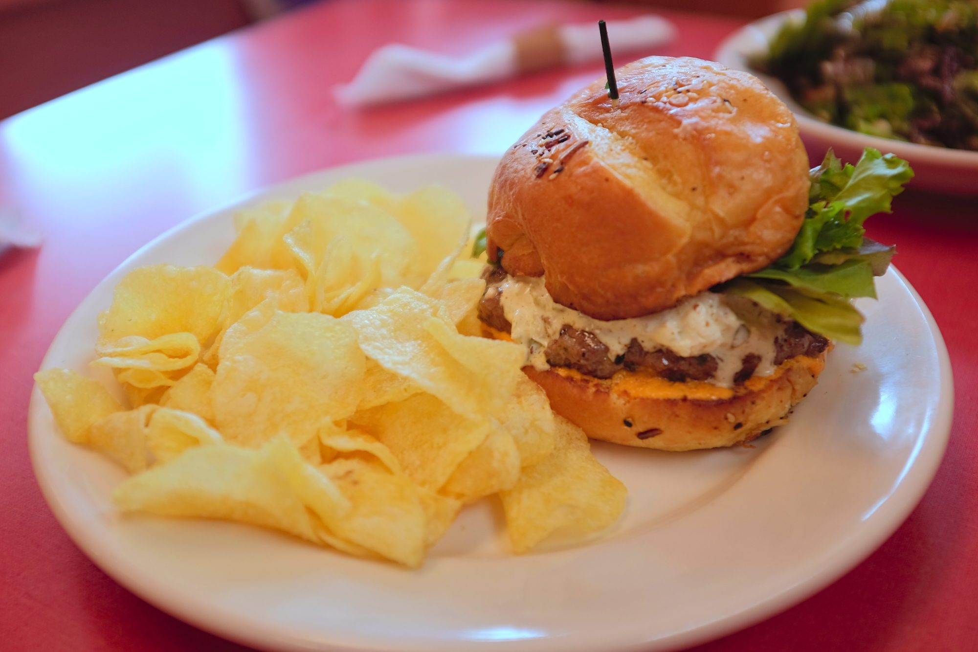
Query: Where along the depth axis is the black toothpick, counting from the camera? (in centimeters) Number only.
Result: 34.1
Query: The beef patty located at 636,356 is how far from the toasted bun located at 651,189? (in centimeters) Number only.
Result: 5.1
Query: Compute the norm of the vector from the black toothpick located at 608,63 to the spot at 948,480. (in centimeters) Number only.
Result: 15.9
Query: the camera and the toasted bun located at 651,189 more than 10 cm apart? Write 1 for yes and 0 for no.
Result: 1
